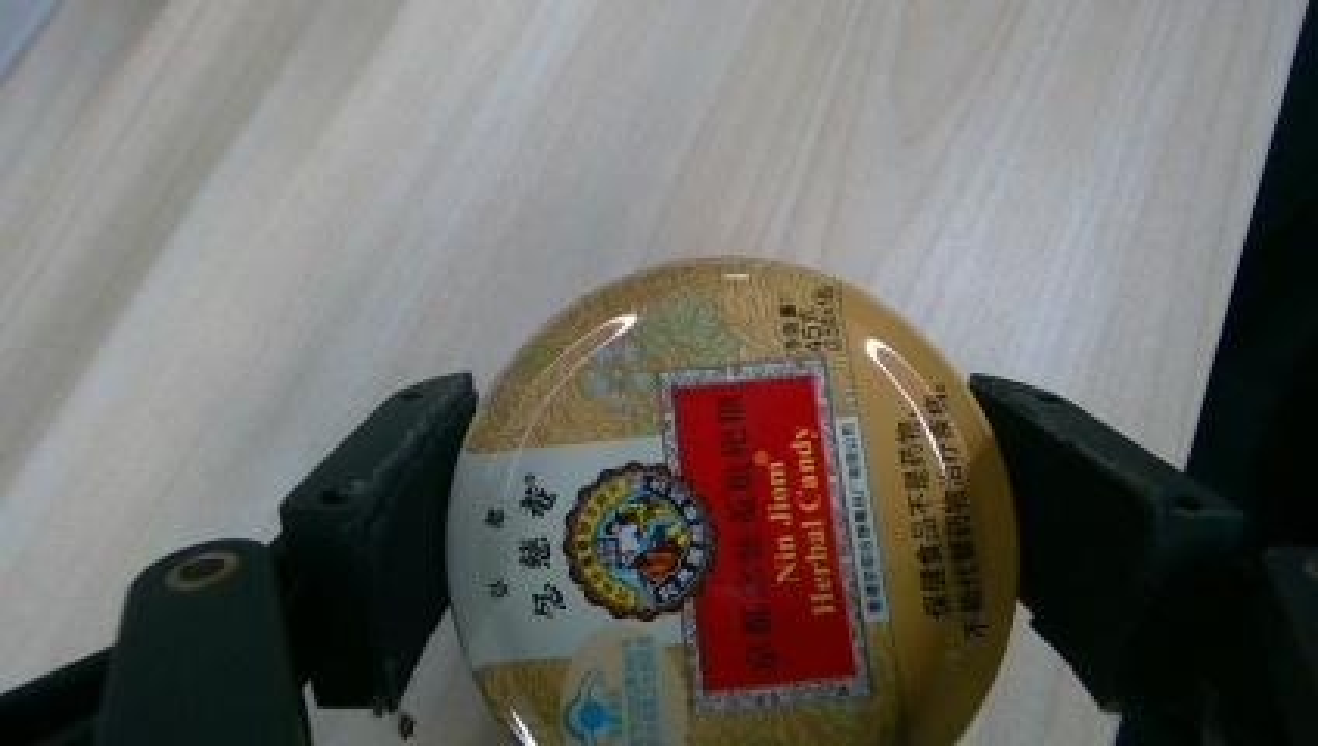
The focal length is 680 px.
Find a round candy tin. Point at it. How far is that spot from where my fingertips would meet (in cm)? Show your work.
Where the fingertips would meet: pixel (716, 418), depth ≈ 11.4 cm
Round candy tin: pixel (735, 520), depth ≈ 7.7 cm
Forward = object depth - fingertip depth = 7.7 - 11.4 = -3.7 cm
Right of the fingertips ≈ -0.1 cm
Down from the fingertips ≈ 0.9 cm
Distance = √(forward² + right² + down²) = √((-3.7)² + (-0.1)² + 0.9²) = 3.8 cm
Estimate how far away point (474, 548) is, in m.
0.077
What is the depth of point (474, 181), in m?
0.129
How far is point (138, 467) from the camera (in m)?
0.117
